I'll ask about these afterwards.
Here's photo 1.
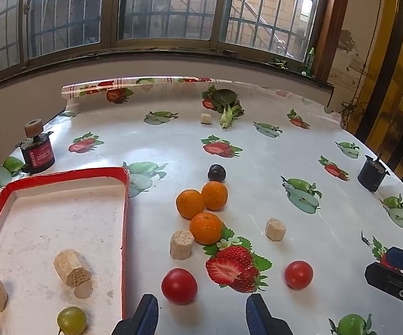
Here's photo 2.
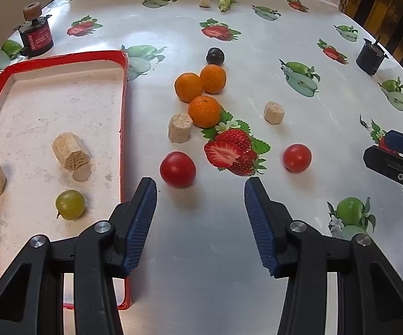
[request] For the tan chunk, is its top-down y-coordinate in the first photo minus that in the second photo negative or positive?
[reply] positive
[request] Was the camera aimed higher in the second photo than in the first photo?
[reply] no
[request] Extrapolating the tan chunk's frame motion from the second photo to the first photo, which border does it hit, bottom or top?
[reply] bottom
